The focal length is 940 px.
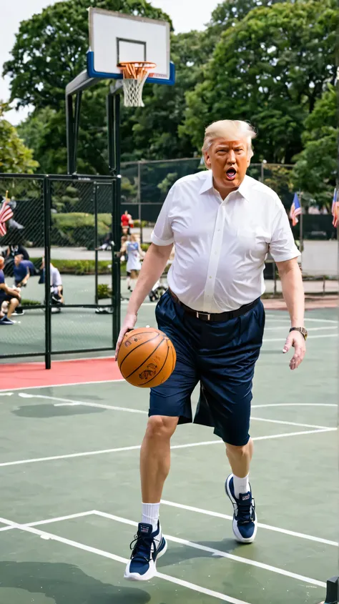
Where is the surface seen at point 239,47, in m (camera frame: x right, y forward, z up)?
(3.58, 47.78, 12.95)

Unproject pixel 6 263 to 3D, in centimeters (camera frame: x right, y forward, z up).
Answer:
(-401, 2316, 95)

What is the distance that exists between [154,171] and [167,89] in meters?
27.4

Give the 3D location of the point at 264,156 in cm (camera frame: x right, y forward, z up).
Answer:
(501, 4928, 761)

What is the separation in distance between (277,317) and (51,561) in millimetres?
17473

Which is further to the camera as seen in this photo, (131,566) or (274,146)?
(274,146)

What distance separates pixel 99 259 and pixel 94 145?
22.9 metres

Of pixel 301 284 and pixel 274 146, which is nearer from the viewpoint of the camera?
pixel 301 284

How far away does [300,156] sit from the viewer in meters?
34.0

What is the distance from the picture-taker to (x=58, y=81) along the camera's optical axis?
60062mm

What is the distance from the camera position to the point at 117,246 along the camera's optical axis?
1463cm

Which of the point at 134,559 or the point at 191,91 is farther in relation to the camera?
the point at 191,91

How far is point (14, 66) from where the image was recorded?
60625 millimetres

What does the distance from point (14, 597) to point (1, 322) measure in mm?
15635

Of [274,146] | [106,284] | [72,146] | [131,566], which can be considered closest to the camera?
[131,566]

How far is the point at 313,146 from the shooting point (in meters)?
30.8

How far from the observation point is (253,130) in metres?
5.20

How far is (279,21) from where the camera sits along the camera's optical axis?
156 ft

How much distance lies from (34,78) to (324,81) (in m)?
20.5

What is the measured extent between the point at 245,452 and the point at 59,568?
4.06 ft

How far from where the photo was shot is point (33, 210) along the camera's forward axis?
15883 millimetres

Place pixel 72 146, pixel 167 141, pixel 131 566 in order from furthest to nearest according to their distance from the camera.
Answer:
pixel 167 141 → pixel 72 146 → pixel 131 566

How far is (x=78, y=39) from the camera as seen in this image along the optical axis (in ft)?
195
